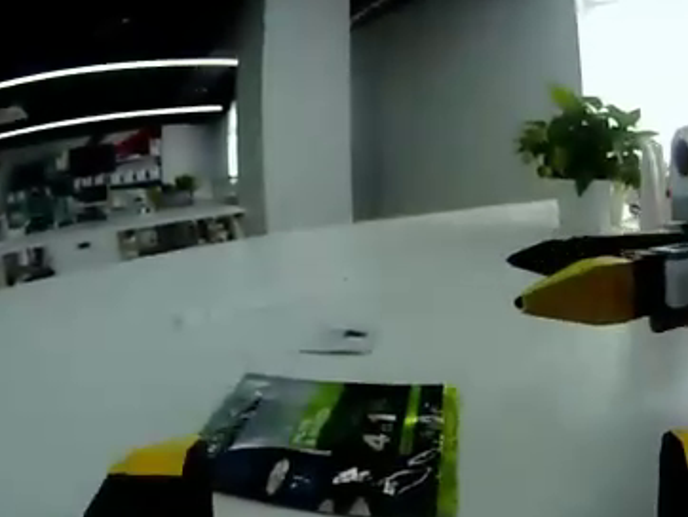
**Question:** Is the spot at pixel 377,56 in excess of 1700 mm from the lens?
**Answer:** yes

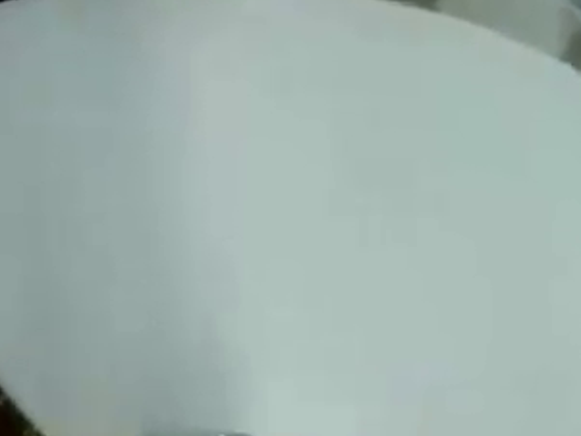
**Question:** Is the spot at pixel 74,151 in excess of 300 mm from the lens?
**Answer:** no

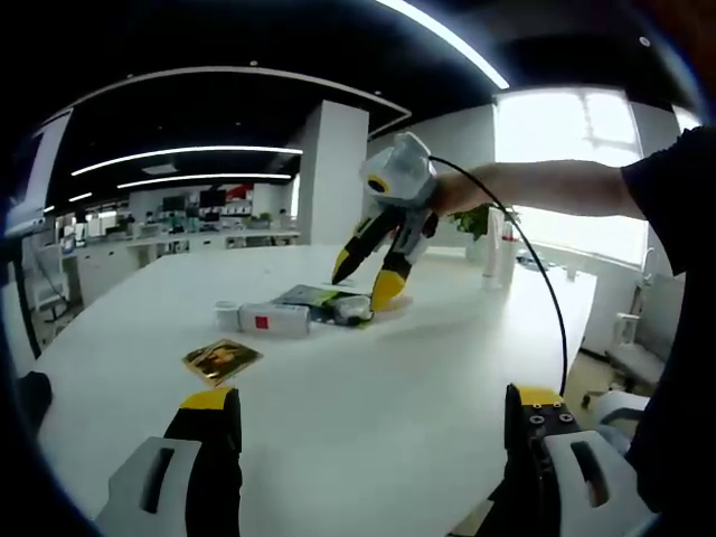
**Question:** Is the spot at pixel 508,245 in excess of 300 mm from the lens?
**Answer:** yes

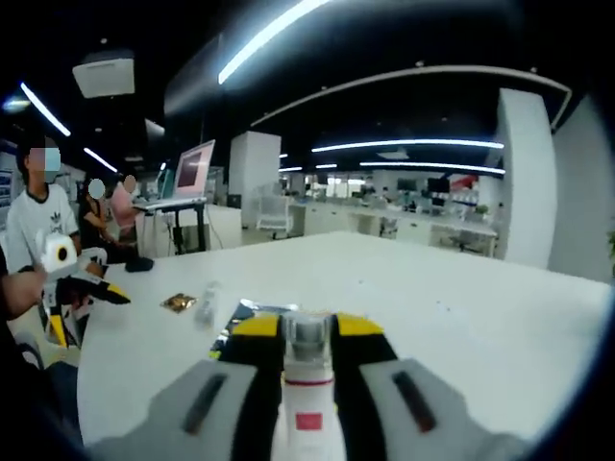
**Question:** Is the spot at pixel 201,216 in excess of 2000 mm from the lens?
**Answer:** no

